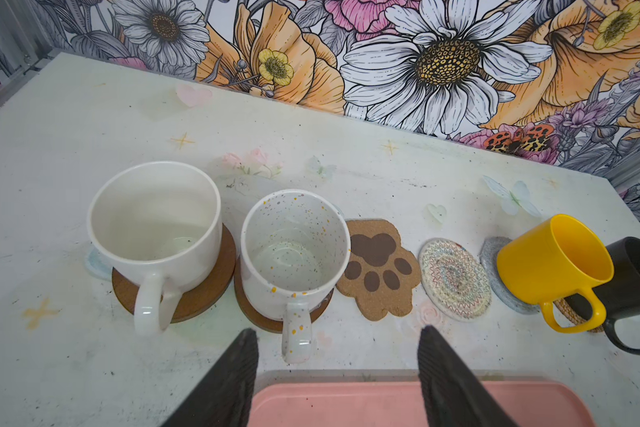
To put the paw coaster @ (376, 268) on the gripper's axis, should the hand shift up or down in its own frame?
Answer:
down
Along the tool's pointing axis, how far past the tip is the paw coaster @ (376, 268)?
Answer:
0.200 m
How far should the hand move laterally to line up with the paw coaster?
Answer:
right by 0.050 m
